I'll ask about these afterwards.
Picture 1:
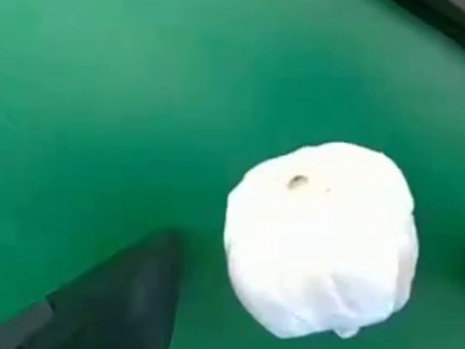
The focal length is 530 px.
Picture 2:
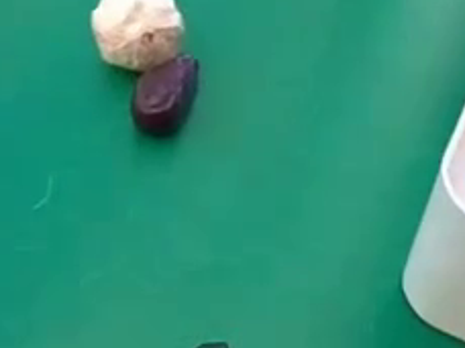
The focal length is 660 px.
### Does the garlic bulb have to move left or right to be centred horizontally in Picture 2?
Right.

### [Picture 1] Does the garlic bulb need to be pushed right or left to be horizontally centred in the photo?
Left.

